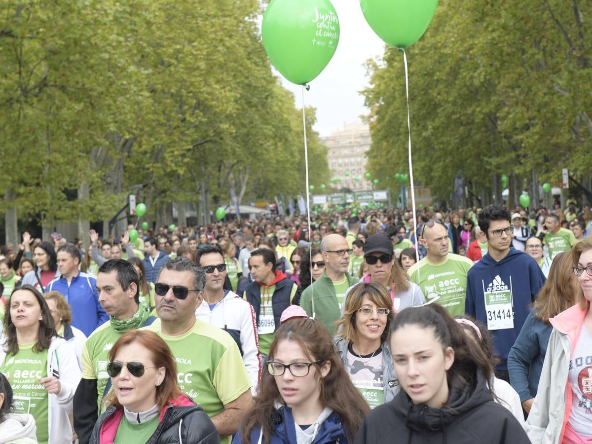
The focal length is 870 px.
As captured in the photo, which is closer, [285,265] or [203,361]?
[203,361]

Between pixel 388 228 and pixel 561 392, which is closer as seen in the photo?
pixel 561 392

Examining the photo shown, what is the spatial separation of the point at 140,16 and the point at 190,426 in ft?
78.9

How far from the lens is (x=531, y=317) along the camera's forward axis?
17.2 ft

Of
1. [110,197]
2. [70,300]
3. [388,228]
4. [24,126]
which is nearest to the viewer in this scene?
[70,300]

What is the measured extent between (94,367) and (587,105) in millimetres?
19568

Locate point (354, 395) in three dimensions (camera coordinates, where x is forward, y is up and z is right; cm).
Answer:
(396, -79, 27)

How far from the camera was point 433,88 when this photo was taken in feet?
124

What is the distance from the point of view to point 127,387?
3.90 m

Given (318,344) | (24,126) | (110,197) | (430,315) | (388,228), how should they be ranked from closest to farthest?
(430,315)
(318,344)
(388,228)
(24,126)
(110,197)

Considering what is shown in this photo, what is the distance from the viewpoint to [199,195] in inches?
1988

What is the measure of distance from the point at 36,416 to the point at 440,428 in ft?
11.4

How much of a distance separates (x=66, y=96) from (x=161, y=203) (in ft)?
83.1

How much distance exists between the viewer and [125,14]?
78.5 ft

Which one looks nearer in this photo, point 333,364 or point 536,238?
point 333,364

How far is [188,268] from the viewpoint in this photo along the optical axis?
499cm

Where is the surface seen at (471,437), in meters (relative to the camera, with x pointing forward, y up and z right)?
(2.88, -0.72, 0.58)

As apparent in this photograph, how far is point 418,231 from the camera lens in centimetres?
1832

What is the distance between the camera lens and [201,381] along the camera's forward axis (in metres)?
4.64

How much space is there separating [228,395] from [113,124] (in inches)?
811

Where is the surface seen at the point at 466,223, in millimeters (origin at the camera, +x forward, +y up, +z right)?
(18524, -37, 3644)

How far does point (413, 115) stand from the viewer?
39.2 meters

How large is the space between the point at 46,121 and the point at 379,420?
2053cm
